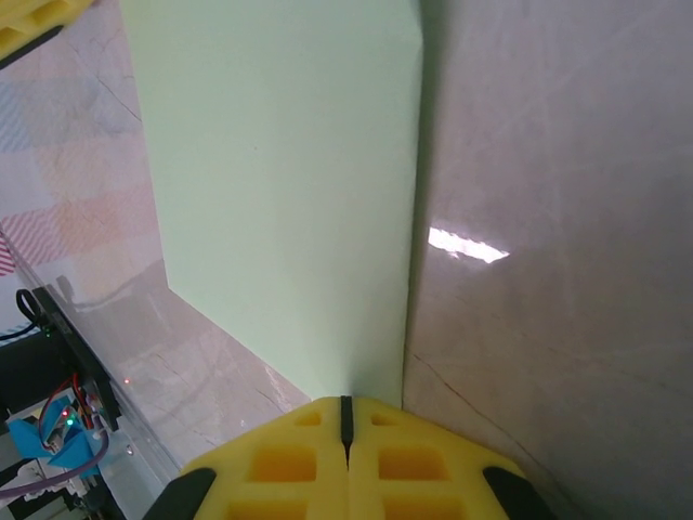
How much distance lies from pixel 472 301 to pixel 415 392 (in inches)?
0.99

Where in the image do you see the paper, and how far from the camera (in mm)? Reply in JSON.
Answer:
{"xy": [282, 183], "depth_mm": 84}

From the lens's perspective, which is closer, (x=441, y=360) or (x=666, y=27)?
(x=666, y=27)

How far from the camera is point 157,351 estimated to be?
7.98 inches

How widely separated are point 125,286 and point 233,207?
130 mm

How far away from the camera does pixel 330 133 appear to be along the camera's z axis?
70 millimetres

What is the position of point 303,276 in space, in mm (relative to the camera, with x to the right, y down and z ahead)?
(-8, 3, 90)

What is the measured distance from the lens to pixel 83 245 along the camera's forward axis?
0.782ft

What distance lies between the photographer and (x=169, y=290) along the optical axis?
159 millimetres

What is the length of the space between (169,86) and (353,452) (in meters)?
0.093

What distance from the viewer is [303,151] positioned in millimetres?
76

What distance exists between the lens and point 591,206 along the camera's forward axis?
0.046 metres

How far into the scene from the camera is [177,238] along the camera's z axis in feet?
0.442

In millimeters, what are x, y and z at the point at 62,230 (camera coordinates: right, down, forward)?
(-179, -20, 270)

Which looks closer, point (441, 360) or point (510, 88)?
point (510, 88)

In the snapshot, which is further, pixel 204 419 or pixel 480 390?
pixel 204 419

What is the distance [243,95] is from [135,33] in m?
0.047

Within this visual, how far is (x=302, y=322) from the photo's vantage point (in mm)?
97
